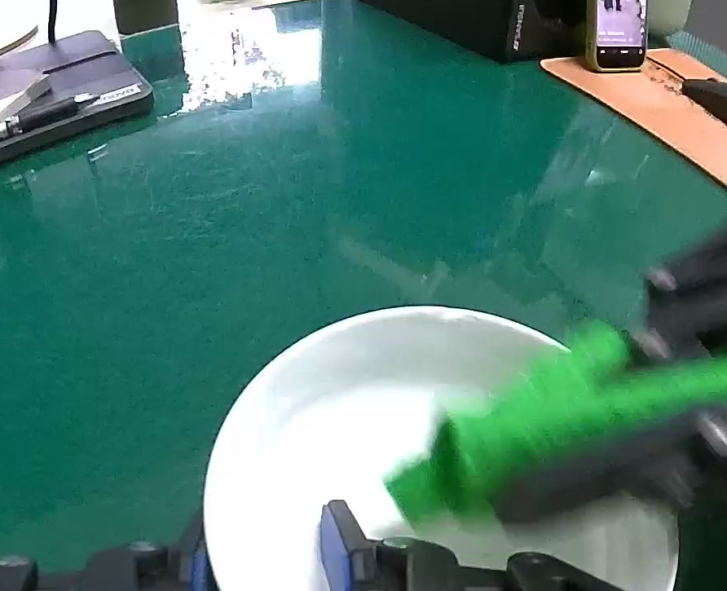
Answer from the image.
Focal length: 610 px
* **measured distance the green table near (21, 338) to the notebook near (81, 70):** 25.3 cm
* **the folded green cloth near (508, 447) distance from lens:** 11.5 cm
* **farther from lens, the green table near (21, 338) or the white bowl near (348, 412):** the green table
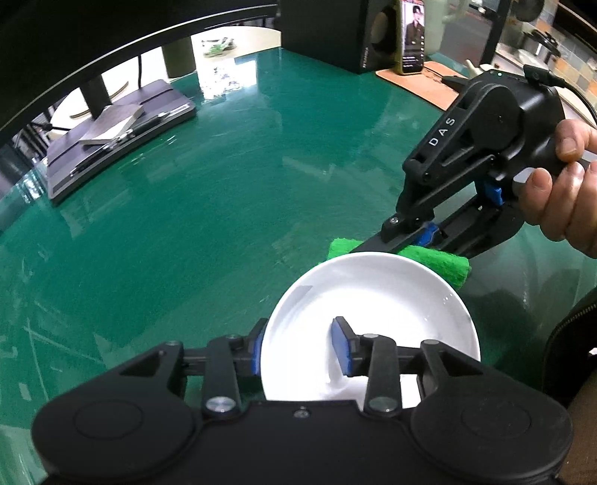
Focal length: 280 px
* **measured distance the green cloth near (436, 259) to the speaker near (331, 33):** 43.3 cm
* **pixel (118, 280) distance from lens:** 19.4 cm
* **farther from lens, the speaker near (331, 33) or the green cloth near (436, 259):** the speaker
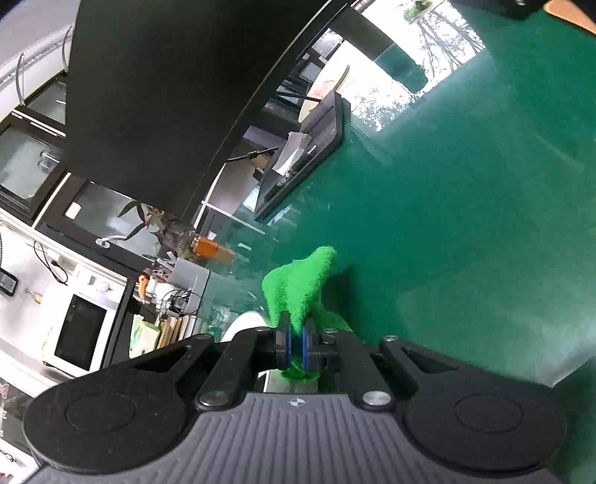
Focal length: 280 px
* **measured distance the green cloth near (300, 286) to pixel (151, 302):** 67.8 cm
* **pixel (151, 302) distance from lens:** 68.9 cm
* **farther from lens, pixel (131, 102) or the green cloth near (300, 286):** pixel (131, 102)
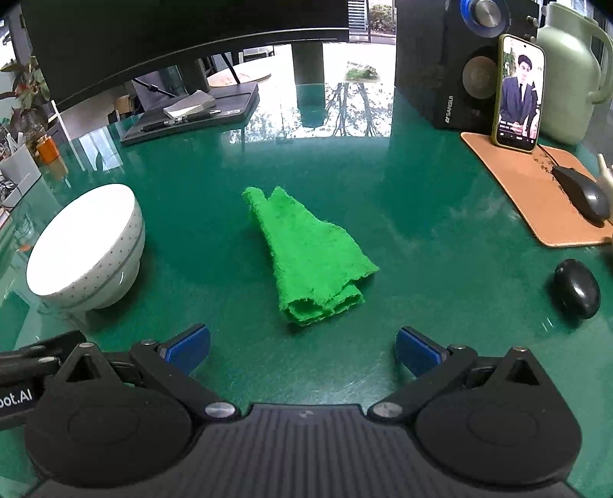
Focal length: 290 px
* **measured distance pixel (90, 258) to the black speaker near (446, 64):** 40.3 cm
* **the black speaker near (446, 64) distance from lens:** 25.6 cm
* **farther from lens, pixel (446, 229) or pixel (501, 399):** pixel (446, 229)
